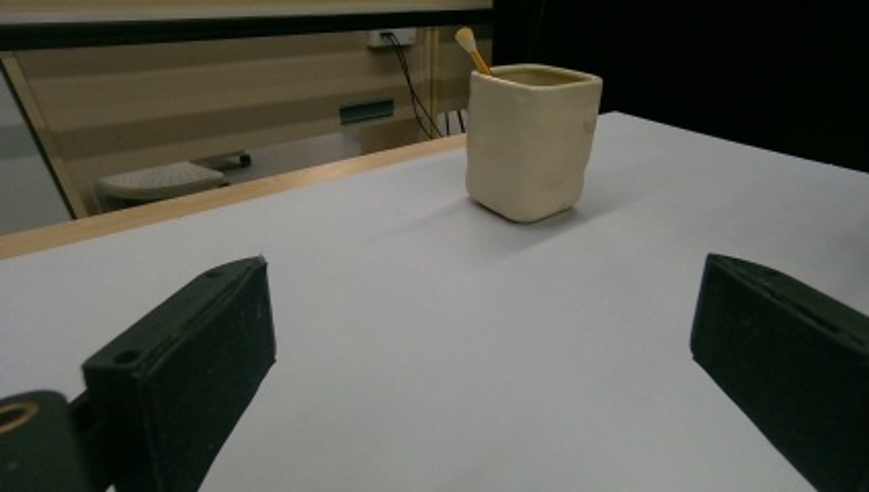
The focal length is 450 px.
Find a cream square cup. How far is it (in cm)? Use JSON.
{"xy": [535, 103], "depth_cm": 30.4}
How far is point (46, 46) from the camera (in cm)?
79.1
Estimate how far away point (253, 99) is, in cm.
134.7
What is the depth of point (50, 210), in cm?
113.5
